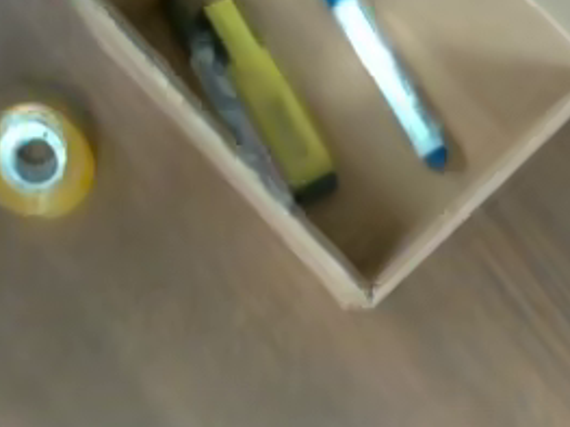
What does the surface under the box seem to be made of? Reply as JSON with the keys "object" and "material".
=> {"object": "surface under the box", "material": "wood or a wood-look material"}
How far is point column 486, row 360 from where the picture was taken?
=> 364 mm from the camera.
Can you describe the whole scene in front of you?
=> A corner of an open, light brown box points towards the bottom of the view, and inside it are a yellow and black item, a grey item along the left wall, and a whitish pen-like item with a blue end. Outside the box, at the left edge, is a round yellow object with a silvery ring and a dark centre. Everything is on a brown surface with a wood-like look, and the image is rather blurry.
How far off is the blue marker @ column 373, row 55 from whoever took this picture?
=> I'd estimate 374 mm.
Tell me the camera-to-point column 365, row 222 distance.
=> 369 mm or so.
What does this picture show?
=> It shows a light brown open box with a few long, thin items inside, resting on a brown surface next to a round yellow object.
